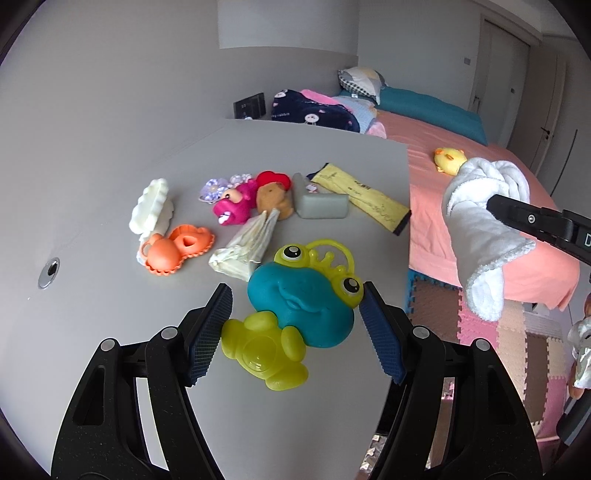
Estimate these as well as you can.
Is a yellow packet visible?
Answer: Yes.
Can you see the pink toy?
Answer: Yes.
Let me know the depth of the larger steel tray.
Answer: This photo doesn't show any larger steel tray.
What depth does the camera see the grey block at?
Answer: 24.9 cm.
